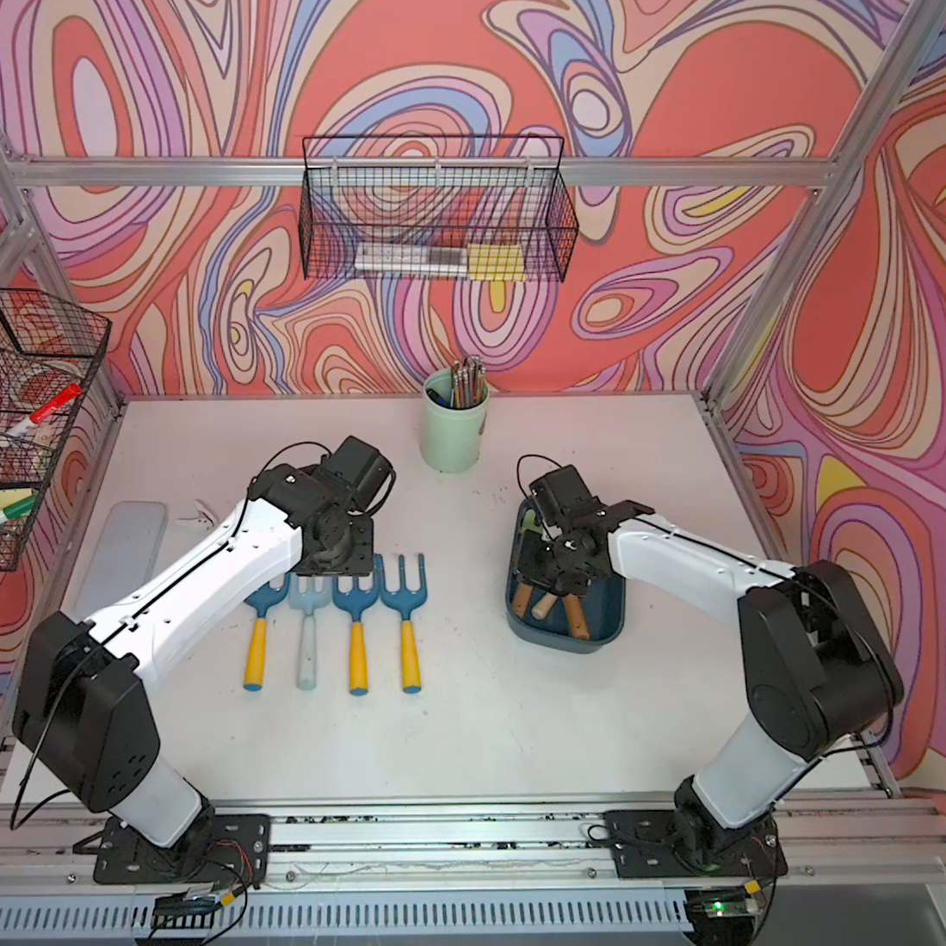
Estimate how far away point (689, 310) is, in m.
1.12
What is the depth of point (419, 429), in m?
1.13
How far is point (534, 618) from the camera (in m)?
0.93
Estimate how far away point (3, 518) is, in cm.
71.9
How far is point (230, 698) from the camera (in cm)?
87.0
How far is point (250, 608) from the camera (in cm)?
94.0
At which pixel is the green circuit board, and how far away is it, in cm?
(186, 909), 71.5 cm
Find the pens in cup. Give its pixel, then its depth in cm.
(467, 375), 101.1 cm
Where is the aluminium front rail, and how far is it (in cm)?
(510, 872), 74.3 cm
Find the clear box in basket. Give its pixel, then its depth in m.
(396, 259), 0.835 m
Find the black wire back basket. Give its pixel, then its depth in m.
(426, 208), 0.983 m
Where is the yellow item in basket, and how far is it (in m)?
(508, 259), 0.936 m
